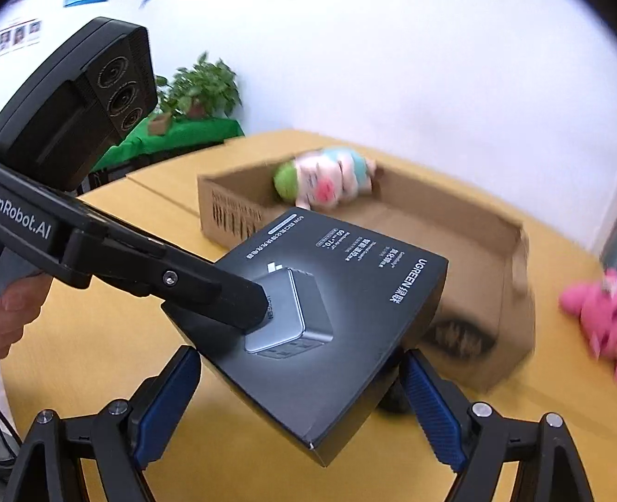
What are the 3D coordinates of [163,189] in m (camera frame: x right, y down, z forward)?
(-0.304, -0.133, 0.538)

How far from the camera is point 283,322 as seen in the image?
0.348 ft

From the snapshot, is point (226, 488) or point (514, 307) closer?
point (226, 488)

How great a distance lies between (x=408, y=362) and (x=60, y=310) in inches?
15.09

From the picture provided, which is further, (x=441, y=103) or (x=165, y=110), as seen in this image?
(x=165, y=110)

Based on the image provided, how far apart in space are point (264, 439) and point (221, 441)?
35 mm

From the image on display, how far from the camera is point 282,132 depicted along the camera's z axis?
3.535ft

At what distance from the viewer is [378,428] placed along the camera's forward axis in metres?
0.206

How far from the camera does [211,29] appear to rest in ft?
3.702

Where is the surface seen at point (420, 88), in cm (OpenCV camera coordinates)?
(39.5, -57.7, 83.3)

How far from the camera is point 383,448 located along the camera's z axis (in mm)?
190

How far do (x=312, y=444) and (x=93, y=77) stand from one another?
15.3 centimetres

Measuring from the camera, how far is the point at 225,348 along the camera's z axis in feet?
0.345

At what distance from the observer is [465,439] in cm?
5.9

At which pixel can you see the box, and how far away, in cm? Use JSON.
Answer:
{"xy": [343, 318], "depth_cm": 11.1}

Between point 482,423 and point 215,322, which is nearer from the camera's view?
point 482,423

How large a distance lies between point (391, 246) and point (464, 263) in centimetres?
36.5

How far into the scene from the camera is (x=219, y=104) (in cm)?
116.2
